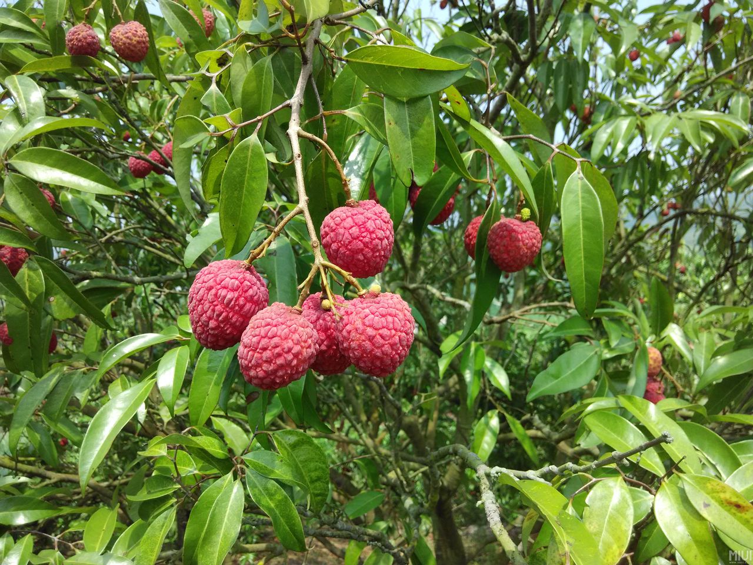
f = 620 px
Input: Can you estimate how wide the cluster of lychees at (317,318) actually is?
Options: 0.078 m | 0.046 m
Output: 0.078 m
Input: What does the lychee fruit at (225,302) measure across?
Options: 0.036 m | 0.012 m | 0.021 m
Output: 0.036 m
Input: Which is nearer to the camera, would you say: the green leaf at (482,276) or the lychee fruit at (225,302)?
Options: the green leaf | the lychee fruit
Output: the lychee fruit
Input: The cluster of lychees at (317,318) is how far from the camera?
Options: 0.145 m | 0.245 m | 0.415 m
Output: 0.245 m
